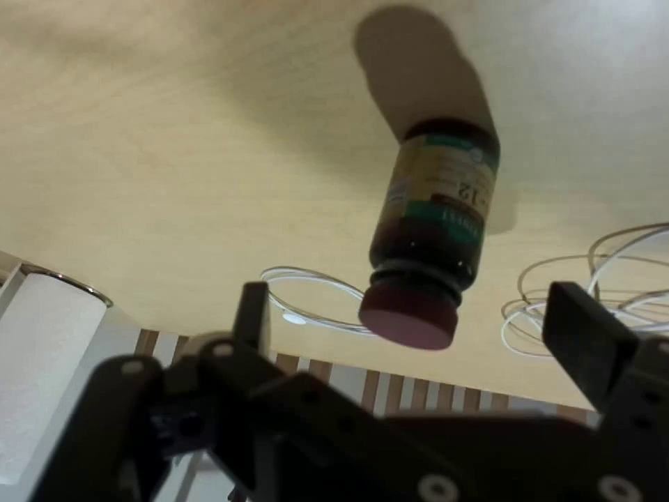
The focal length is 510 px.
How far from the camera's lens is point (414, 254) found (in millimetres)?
207

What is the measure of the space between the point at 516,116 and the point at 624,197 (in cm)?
7.7

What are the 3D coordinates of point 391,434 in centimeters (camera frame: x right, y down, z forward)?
(0.9, 2.9, 8.2)

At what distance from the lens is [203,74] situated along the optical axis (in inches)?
10.16

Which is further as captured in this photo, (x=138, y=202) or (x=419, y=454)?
(x=138, y=202)

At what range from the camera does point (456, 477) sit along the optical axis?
0.239 feet

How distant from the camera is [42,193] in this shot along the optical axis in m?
0.464

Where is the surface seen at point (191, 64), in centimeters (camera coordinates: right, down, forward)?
(-7.2, -9.3, 25.3)

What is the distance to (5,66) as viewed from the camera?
297 mm

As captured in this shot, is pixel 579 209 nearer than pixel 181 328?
Yes

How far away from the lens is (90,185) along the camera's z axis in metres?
0.418

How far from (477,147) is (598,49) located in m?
0.059

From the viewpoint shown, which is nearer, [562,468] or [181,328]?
[562,468]

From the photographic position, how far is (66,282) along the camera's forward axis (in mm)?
759

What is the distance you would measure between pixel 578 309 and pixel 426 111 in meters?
0.128

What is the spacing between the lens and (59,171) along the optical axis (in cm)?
41.2

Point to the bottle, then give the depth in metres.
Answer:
(436, 201), 0.213 metres

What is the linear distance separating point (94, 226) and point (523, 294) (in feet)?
1.333
